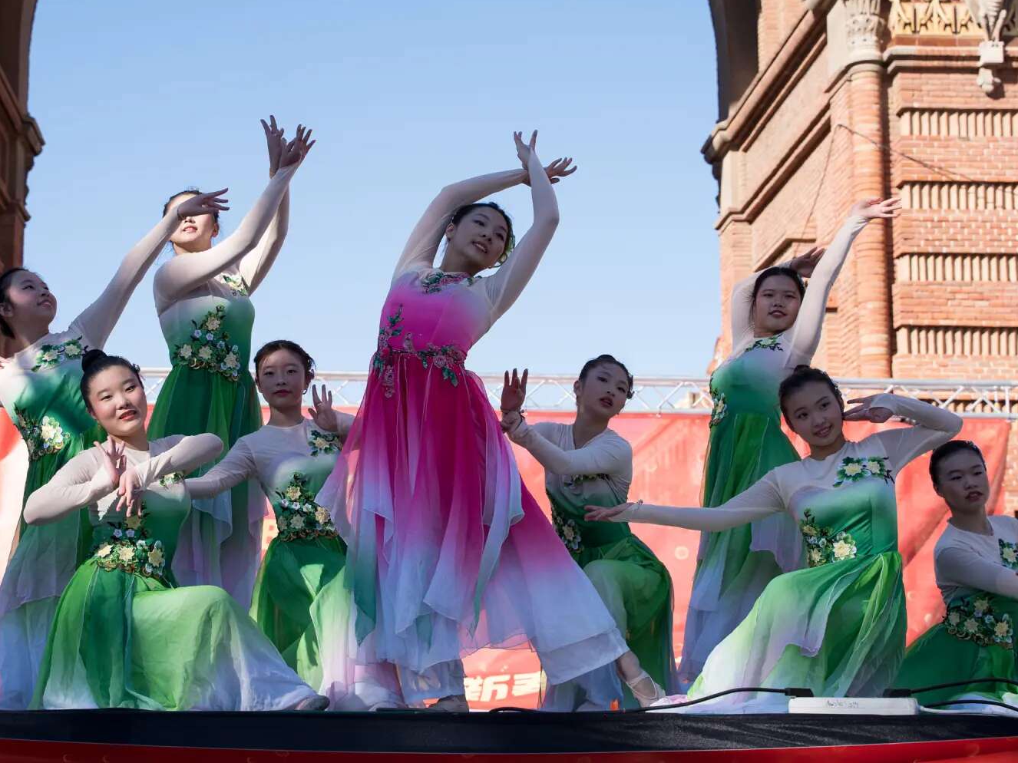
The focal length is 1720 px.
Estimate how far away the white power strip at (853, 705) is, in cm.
476.6
